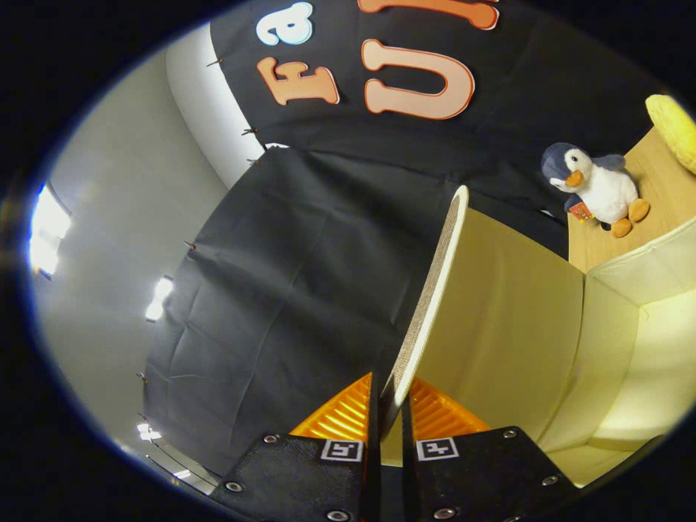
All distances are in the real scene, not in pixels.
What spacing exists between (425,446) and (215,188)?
289.3cm

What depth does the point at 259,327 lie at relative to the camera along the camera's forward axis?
76.0 cm

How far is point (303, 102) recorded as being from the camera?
2.494 feet

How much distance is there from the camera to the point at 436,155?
29.94 inches

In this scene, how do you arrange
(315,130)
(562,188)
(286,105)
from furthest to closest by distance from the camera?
(315,130)
(286,105)
(562,188)

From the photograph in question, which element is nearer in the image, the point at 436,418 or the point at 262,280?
the point at 436,418

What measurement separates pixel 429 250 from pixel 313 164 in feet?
2.405

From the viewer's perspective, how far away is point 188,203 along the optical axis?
6.826 ft

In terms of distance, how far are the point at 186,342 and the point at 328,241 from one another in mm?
740

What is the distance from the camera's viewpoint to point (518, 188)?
2.147ft

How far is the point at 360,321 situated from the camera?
2.342ft

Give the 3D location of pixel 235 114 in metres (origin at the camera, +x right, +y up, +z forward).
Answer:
(-0.715, 0.993, 1.090)

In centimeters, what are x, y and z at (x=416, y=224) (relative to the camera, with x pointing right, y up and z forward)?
(23.9, 14.9, 83.3)

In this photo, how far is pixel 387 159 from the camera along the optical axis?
92.5cm

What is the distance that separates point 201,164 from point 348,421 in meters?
2.779

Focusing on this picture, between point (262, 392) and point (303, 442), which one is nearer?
point (303, 442)

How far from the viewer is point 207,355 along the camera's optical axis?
2.418ft
